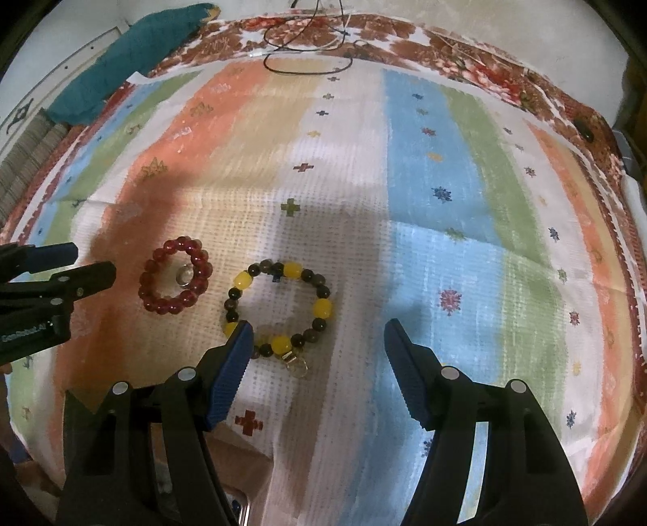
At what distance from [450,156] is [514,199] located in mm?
102

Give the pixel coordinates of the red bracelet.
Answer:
(174, 281)

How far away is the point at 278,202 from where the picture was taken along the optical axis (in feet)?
0.71

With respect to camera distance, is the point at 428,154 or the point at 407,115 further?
the point at 407,115

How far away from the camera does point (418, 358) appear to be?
8.6 cm

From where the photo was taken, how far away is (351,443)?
13.5 cm

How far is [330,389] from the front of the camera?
15.3cm

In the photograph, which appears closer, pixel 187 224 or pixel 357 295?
pixel 357 295

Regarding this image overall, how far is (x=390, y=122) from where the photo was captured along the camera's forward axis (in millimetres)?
283

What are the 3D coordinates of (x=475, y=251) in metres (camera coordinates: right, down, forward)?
(0.140, -0.012, 0.197)

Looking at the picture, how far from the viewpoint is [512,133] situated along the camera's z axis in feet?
1.04

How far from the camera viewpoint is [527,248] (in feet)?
0.68

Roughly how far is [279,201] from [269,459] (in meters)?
0.21

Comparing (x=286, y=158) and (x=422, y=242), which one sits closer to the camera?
(x=422, y=242)

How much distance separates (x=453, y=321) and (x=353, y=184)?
0.15 m

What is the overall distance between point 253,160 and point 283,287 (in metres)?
0.15

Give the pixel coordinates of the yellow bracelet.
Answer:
(279, 309)

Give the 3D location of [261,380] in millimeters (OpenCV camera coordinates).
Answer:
(-43, 82, 159)

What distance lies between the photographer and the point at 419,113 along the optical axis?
0.30 meters
